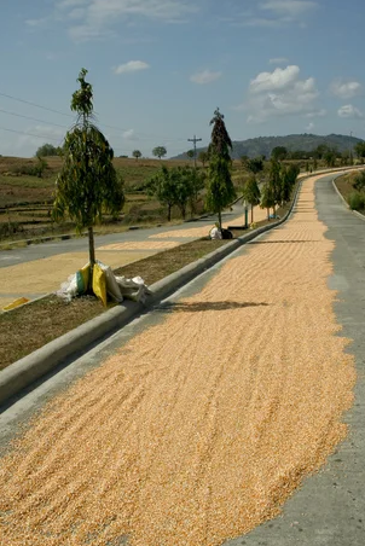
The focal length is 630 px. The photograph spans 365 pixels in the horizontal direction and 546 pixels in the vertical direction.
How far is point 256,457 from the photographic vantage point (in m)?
4.59

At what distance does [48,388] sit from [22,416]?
0.80m

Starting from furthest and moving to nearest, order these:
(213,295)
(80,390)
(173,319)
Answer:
1. (213,295)
2. (173,319)
3. (80,390)

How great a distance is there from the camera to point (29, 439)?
5116 millimetres

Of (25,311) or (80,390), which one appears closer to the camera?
(80,390)

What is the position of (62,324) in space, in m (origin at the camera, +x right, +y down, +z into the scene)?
(-1.76, 0.75, 9.21)

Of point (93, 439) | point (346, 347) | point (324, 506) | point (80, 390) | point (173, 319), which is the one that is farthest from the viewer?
point (173, 319)

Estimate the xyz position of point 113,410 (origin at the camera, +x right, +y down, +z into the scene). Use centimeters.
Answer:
(-63, 124, 571)

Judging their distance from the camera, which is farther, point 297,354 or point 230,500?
point 297,354

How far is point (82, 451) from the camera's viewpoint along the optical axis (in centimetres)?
481

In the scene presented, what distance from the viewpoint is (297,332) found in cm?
853

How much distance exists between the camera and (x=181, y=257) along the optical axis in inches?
724

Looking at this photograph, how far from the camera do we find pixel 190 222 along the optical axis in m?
46.2

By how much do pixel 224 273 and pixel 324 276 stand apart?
2518 millimetres

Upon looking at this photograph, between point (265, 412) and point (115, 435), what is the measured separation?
1.31 meters

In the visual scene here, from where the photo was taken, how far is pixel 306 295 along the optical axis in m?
11.6

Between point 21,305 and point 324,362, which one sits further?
point 21,305

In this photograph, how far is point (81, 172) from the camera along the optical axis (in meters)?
11.3

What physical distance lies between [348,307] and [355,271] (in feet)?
16.3

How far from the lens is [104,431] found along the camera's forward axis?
5.19m

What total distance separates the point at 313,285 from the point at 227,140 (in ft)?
94.4

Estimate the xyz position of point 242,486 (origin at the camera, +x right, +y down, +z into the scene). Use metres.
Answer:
(0.39, 1.41, 4.17)

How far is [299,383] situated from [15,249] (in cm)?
2280
